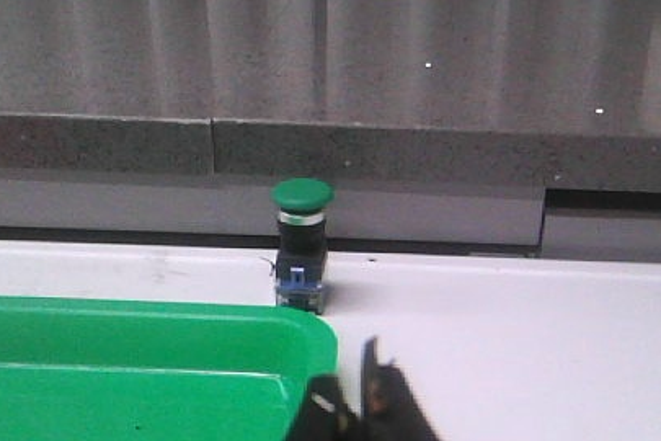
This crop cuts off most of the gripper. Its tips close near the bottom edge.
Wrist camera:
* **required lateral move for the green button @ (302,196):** left
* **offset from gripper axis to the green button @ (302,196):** 2.9 cm left, 8.3 cm down
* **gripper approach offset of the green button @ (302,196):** 34.1 cm
